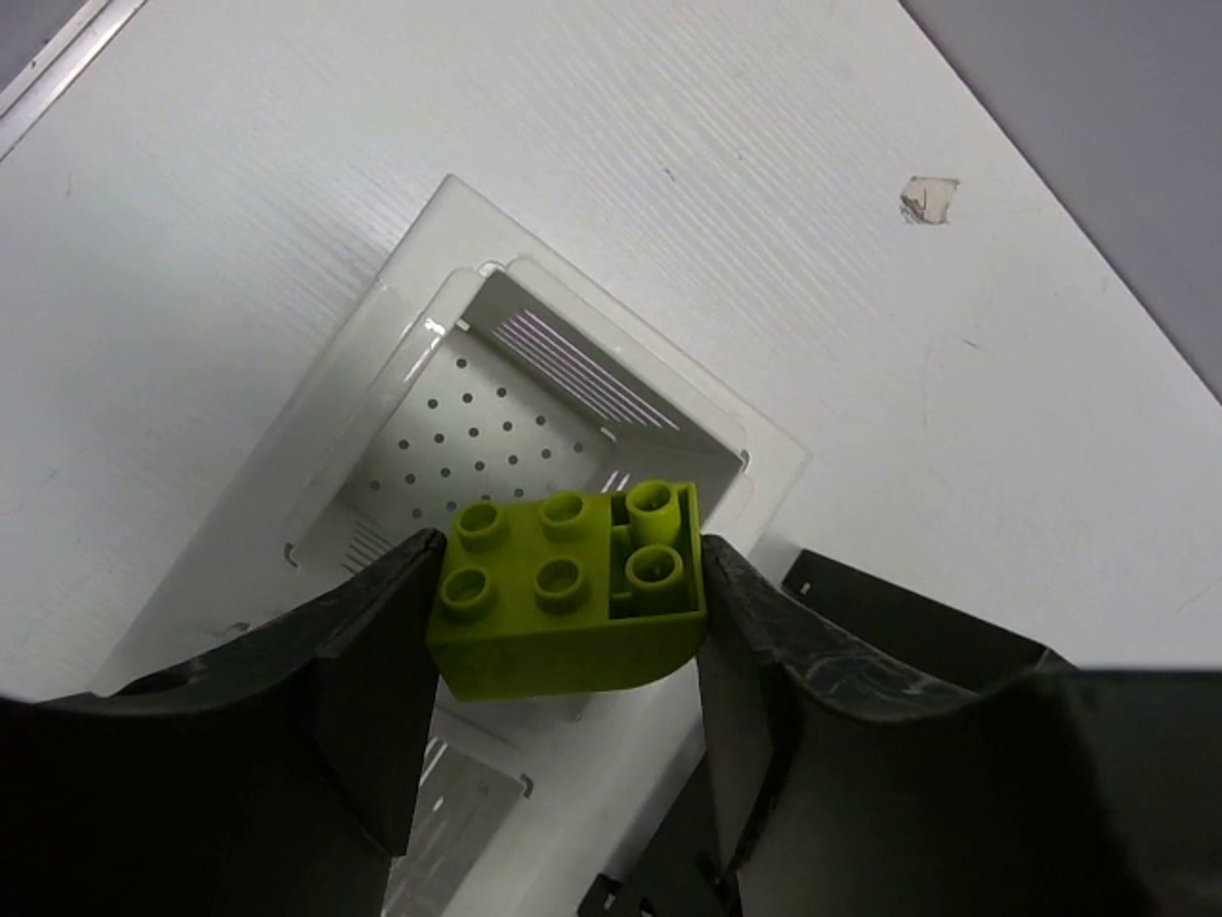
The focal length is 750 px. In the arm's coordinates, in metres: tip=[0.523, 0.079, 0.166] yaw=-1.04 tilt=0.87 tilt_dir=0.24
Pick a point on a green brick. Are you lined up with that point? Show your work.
Green brick: at (569, 593)
Going straight down, the gripper lands at: (569, 549)
Offset right in the image ≈ -0.007 m
Offset up in the image ≈ -0.003 m
Image right, in the arm's axes = (cos(yaw), sin(yaw)) = (cos(-1.04), sin(-1.04)) = (0.506, -0.862)
Image up, in the arm's axes = (-sin(yaw), cos(yaw)) = (0.862, 0.506)
Move = offset right · image right + offset up · image up = -0.007 · (0.506, -0.862) + (-0.003) · (0.862, 0.506) = (-0.006, 0.005) m
New position = tip + move = (0.523, 0.079) + (-0.006, 0.005) = (0.517, 0.084) m
Distance to move = √((-0.006)² + 0.005²) = 0.008 m
Lined up (within 0.02 m)? 0.008 < 0.02, so yes
